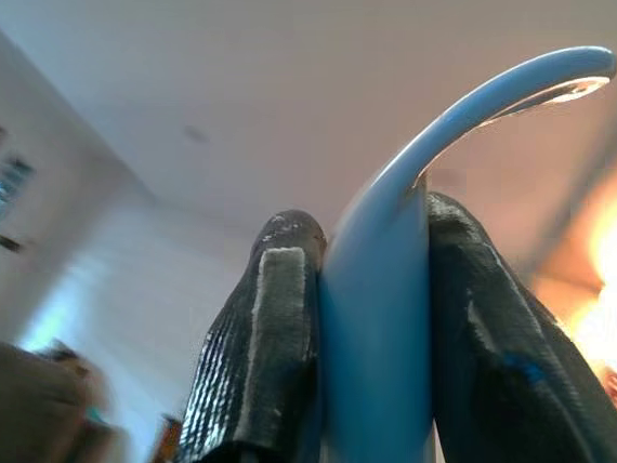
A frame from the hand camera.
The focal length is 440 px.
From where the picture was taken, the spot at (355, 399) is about 0.071 m away.
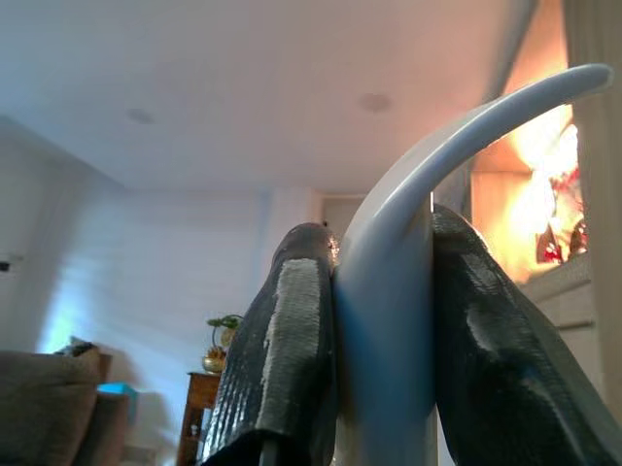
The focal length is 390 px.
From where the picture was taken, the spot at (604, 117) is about 0.863 m away.
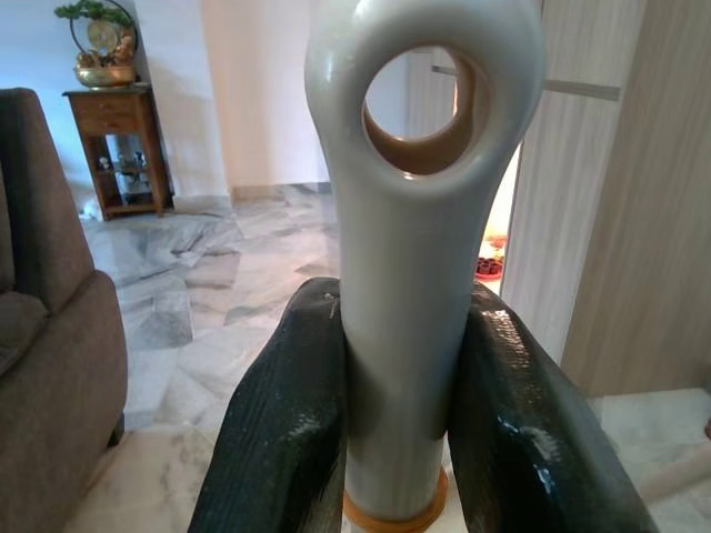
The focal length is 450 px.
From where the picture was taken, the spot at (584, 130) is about 1.014 m away.
